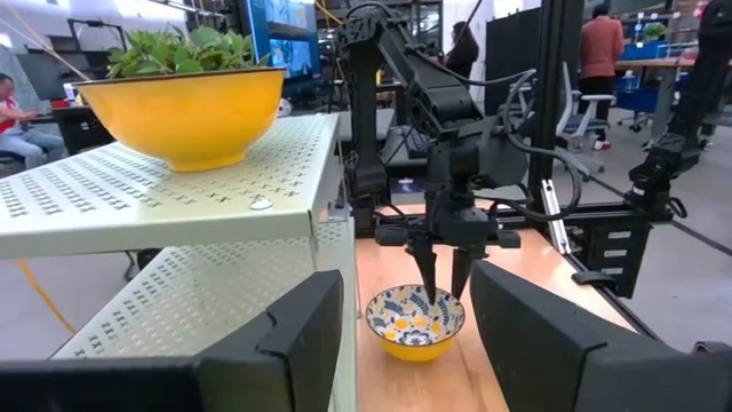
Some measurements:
The span of the bowl near (415, 326) from edge to edge is 12.5 cm.
The distance from the camera to the bowl near (415, 326) is 49.5 cm.
